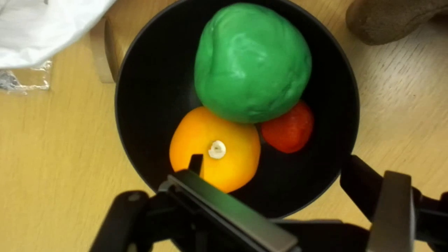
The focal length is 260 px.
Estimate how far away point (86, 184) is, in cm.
30.3
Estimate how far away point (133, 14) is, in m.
0.23
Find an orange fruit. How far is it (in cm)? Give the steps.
Pixel: (231, 164)
Edges: (173, 135), (257, 165)
Size in pixels = √((257 − 173)² + (165 − 135)²) = 89 px
Real size ≈ 7.4 cm
Distance from the camera = focal length × real size ÷ size in pixels = 260 × 7.4 ÷ 89 = 21.6 cm
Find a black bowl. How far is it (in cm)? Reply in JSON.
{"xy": [157, 70], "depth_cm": 20.6}
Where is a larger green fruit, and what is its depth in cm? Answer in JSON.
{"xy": [251, 63], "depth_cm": 14.1}
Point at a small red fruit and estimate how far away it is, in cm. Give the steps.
Pixel: (288, 130)
Edges: (268, 143), (313, 118)
Size in pixels = √((313 − 268)² + (143 − 118)²) = 51 px
Real size ≈ 4.3 cm
Distance from the camera = focal length × real size ÷ size in pixels = 260 × 4.3 ÷ 51 = 21.9 cm
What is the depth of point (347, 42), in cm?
21.3
